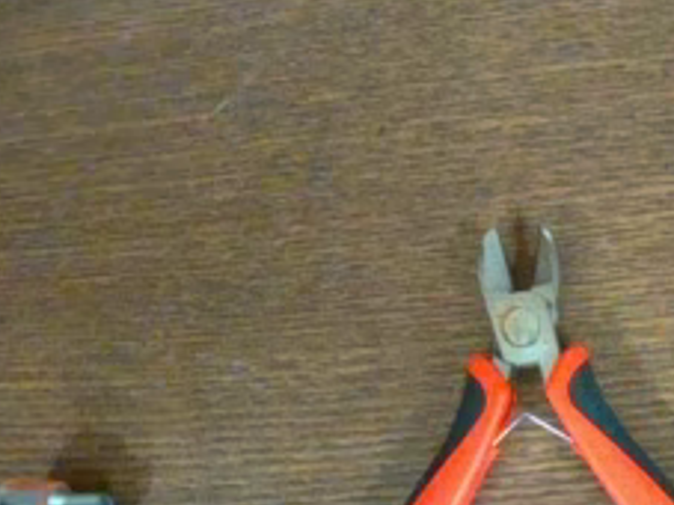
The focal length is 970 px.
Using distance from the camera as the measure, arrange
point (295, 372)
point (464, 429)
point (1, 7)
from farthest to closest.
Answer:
point (1, 7) → point (295, 372) → point (464, 429)

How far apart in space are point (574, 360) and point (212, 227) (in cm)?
9.1

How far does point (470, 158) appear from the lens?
0.213 metres

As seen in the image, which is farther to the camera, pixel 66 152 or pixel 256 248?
pixel 66 152

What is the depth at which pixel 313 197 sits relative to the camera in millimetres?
224

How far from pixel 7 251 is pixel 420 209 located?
0.099 metres

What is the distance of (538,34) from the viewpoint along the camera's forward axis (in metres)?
0.214

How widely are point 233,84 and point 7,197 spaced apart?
0.197 feet

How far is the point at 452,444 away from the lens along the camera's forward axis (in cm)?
18.7

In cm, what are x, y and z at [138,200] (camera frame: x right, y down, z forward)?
(-4.3, -1.1, 24.0)

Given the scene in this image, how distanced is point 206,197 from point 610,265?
9.3 centimetres

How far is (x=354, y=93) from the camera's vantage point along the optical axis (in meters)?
0.227

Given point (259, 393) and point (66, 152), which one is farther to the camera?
point (66, 152)

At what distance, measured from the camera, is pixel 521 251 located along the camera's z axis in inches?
8.03

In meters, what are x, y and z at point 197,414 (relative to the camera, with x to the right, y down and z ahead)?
(-0.029, 0.036, 0.222)

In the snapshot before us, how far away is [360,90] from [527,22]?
4.0 cm

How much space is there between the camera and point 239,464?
0.706 feet

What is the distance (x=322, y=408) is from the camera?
0.693 feet

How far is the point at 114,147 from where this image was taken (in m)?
0.246

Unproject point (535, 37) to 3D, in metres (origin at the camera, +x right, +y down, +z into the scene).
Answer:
(0.044, -0.047, 0.214)

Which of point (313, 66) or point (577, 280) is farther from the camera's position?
point (313, 66)

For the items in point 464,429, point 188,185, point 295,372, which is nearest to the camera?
point 464,429
